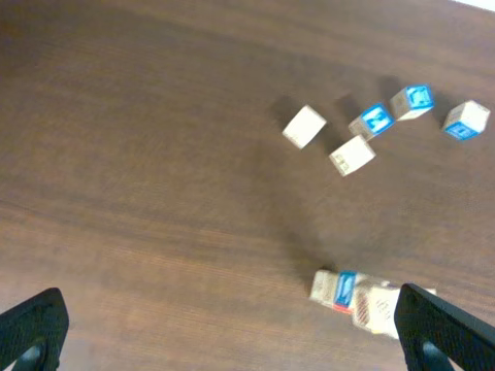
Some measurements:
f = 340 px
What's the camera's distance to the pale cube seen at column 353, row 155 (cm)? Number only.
37.3

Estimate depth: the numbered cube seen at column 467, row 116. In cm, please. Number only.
40.2

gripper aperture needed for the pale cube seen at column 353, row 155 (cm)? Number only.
4.2

